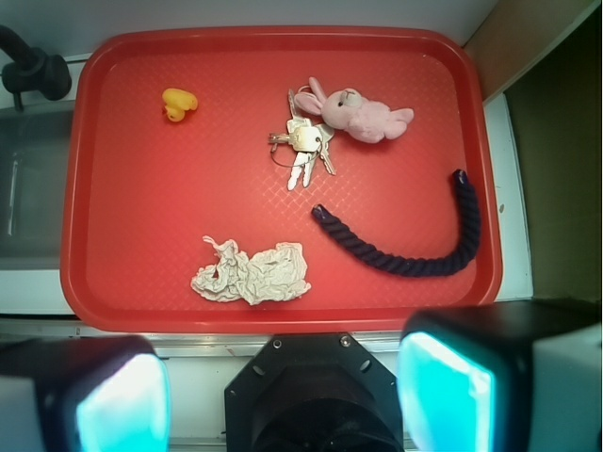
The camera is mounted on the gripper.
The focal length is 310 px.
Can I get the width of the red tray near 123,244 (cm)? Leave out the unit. 40.5
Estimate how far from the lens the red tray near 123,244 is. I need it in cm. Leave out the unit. 28.7
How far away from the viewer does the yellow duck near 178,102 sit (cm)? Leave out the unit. 29.2
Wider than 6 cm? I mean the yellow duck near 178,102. No.
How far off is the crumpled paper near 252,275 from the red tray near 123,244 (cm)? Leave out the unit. 13.0
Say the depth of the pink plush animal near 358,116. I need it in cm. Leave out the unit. 27.2
